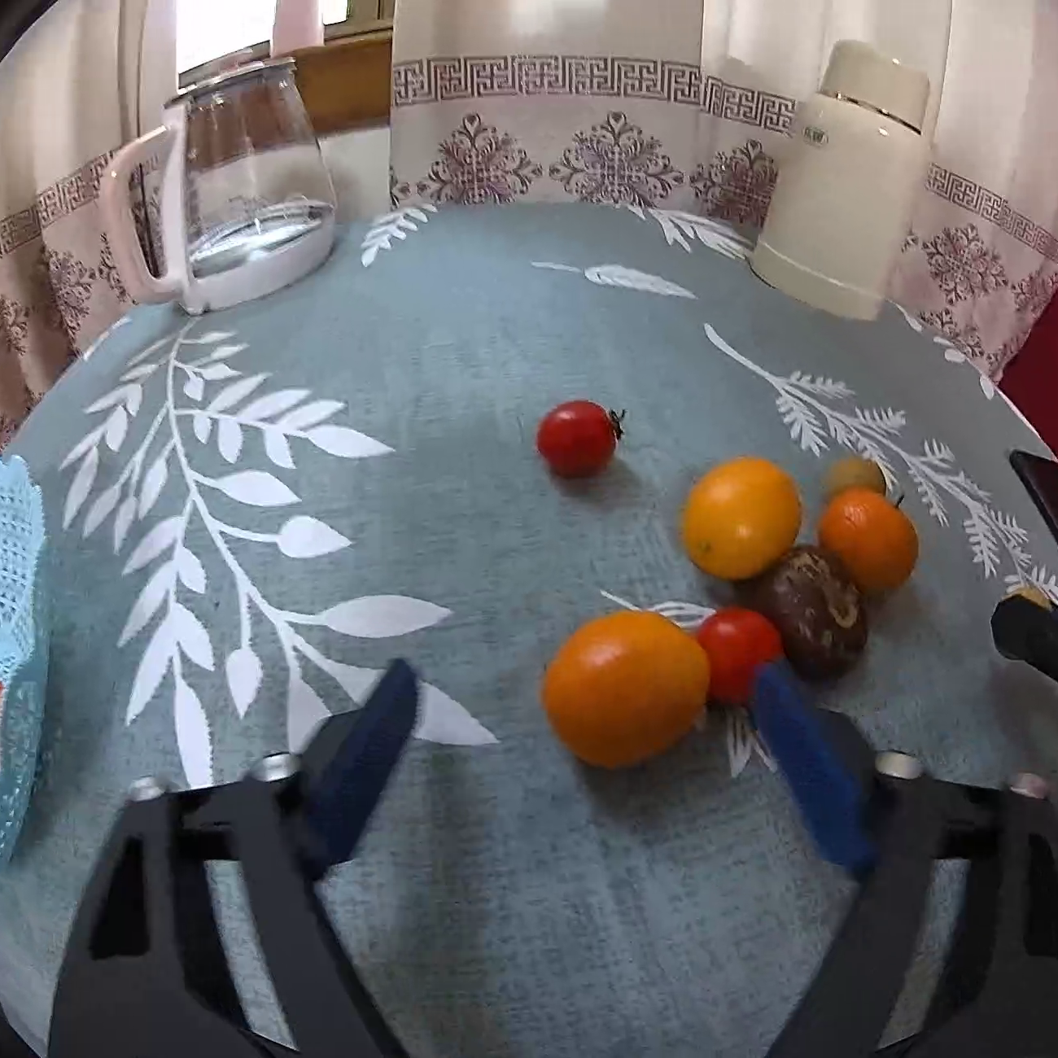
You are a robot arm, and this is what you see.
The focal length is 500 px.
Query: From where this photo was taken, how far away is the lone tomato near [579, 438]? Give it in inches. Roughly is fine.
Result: 7 inches
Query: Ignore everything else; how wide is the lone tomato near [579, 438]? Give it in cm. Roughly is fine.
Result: 3 centimeters
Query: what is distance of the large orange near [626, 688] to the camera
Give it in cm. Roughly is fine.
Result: 11 centimeters
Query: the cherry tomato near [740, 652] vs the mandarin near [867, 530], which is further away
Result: the mandarin
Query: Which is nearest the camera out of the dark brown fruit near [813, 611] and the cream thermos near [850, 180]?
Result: the dark brown fruit
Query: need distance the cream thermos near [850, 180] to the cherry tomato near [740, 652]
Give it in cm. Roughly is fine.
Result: 37 centimeters
